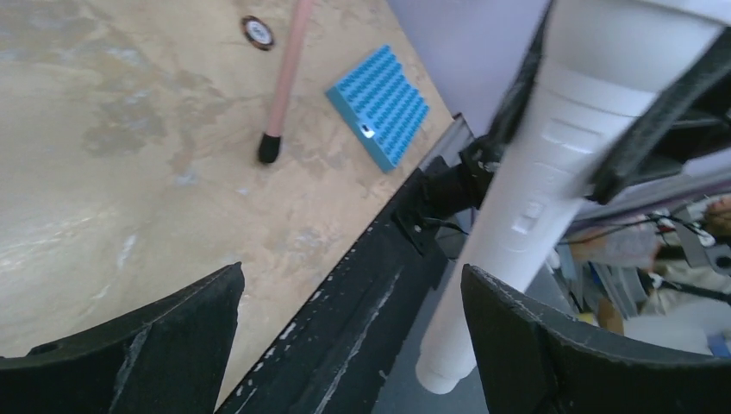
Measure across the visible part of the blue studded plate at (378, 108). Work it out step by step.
True span ≈ 12.5 cm
Edge pixels: (355, 67), (411, 142)
Span in pixels = √((411 - 355)² + (142 - 67)²) = 94 px
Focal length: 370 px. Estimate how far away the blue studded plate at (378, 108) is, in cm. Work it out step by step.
Depth = focal length · true span / span in pixels = 370 · 12.5 / 94 = 49.2 cm
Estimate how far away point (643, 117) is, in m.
0.116
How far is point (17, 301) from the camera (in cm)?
19.1
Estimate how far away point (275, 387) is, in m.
0.276
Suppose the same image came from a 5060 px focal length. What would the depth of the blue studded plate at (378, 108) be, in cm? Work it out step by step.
Depth = focal length · true span / span in pixels = 5060 · 12.5 / 94 = 672.9 cm
